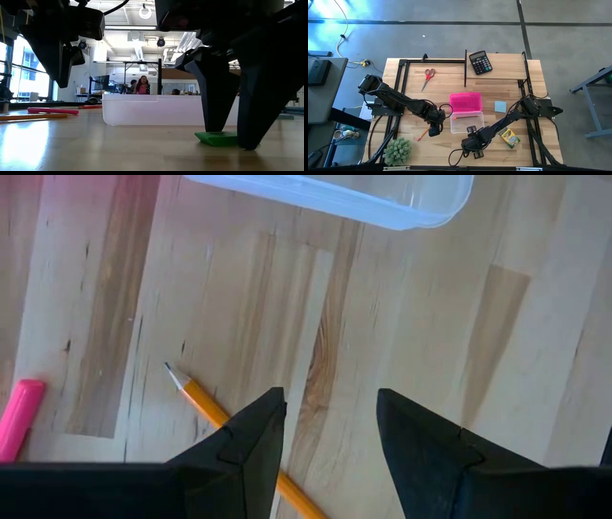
| claw alignment to the yellow pencil at pixel (207, 407) (inches; positive means right and down) | (-2.4, +0.9) |
| the pink pen at pixel (19, 418) side relative to gripper (left/right) | left |
| vertical TCP jog to the pink pen at pixel (19, 418) in wrist frame (inches; positive means down) | +0.7 |
| forward gripper travel left to the pink pen at pixel (19, 418) (inches) | 0.8 |
